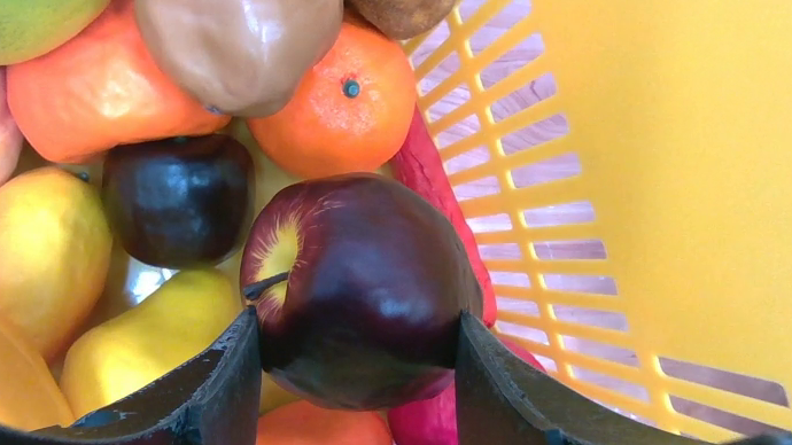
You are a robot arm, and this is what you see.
will need to grip the dark purple fruit near (x=178, y=181), how wide is it
Answer:
Roughly 5.6 centimeters.
What's the camera's distance to the dark purple fruit near (x=178, y=181)?
Answer:
Roughly 18.6 centimeters.
